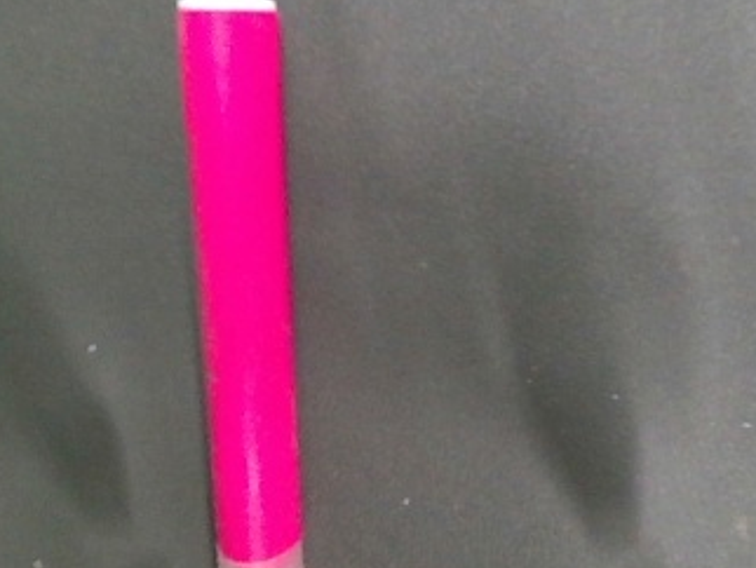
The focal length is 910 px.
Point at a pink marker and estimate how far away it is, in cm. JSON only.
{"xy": [226, 15], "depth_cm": 13.1}
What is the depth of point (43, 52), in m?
0.152
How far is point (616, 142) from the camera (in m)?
0.149
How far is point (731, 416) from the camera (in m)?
0.159
